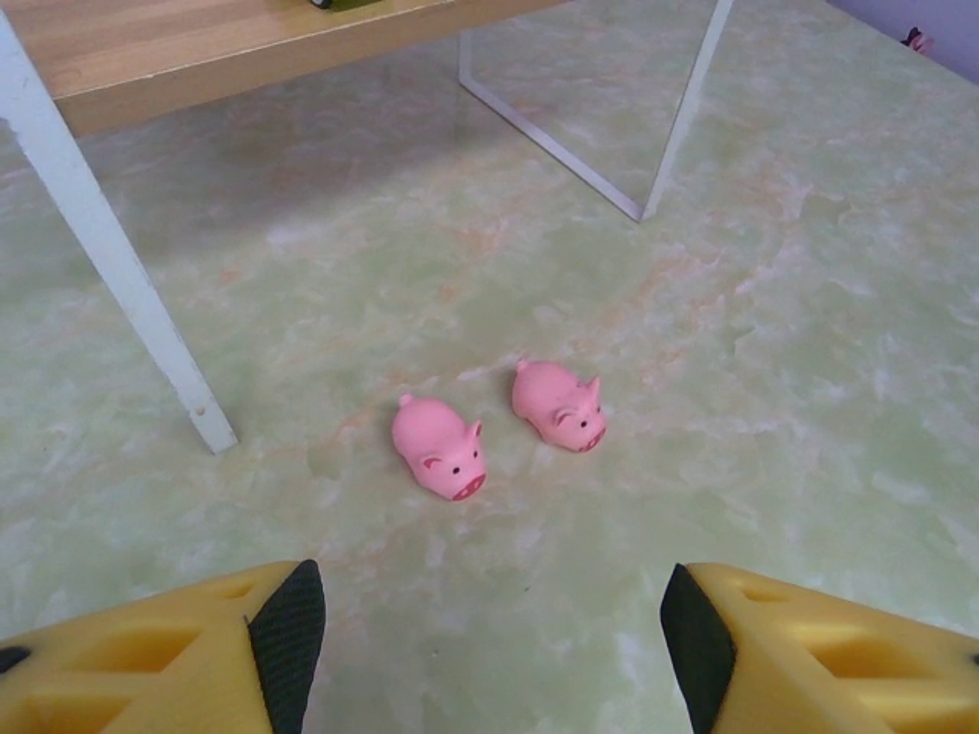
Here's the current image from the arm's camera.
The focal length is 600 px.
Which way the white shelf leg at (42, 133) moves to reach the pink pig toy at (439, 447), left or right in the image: right.
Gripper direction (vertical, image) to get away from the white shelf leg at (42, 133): down.
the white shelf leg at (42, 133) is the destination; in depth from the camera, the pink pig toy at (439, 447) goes closer
